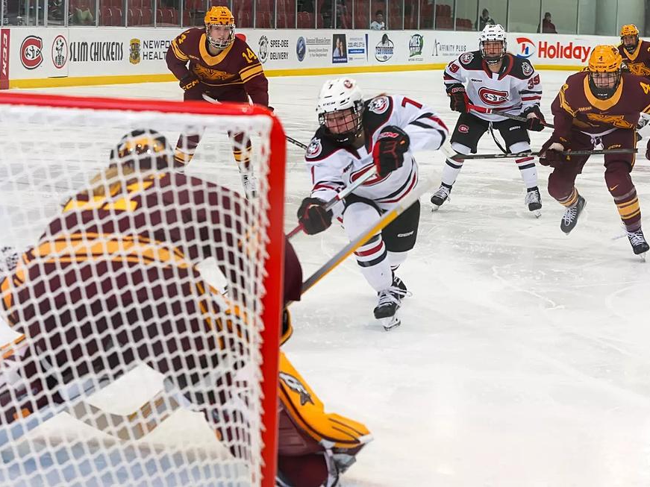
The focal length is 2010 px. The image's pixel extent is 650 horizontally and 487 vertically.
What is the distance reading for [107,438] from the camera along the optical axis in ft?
15.1

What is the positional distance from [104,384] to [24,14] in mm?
16658

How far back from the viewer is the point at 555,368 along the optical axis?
6.14 m

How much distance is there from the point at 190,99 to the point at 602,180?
10.1ft

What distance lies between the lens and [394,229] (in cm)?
716

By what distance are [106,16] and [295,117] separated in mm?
4836

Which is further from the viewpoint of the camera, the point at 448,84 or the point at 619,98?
the point at 448,84

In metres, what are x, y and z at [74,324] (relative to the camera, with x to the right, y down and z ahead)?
(-0.48, 0.16, 3.88)

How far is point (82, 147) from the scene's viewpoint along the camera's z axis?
1212 cm

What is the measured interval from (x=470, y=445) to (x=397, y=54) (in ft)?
92.0

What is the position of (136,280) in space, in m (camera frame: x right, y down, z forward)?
(-0.36, 0.07, 3.85)

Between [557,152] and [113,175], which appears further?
[557,152]

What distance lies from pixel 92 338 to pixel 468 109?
7.49 meters

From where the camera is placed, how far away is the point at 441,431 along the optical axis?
5.03 m

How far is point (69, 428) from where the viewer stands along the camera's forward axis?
482 centimetres

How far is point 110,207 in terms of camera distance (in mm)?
3895

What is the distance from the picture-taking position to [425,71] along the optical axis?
1316 inches

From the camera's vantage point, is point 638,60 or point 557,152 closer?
point 557,152

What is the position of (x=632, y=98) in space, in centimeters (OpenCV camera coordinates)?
(137, -65, 890)

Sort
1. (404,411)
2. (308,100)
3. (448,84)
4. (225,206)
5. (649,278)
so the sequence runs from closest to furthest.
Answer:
(225,206), (404,411), (649,278), (448,84), (308,100)

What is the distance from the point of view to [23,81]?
66.4 ft

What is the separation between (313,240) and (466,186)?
3517mm

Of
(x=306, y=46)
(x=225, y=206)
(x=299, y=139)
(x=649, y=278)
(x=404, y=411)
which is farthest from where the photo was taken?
(x=306, y=46)
